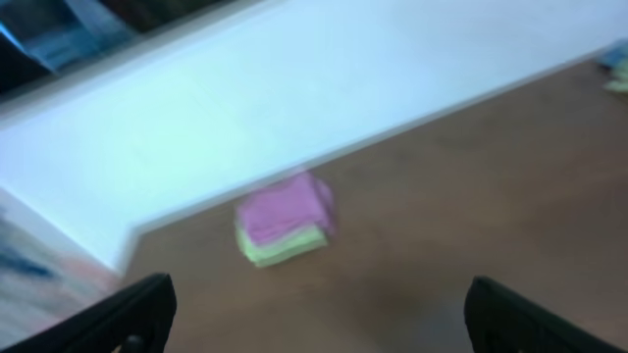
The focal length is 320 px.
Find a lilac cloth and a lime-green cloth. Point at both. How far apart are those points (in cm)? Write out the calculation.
Lilac cloth: pixel (287, 206), depth ≈ 59.2 cm
Lime-green cloth: pixel (306, 239), depth ≈ 58.2 cm
Gap across the image ≈ 7.0 cm
Depth gap = 59.2 - 58.2 = 1.0 cm
Total distance = √(gap across the image² + depth gap²) = √(7.0² + 1.0²) = 7.1 cm
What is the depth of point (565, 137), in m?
0.59
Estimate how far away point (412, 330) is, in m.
0.44
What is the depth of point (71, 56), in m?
0.81
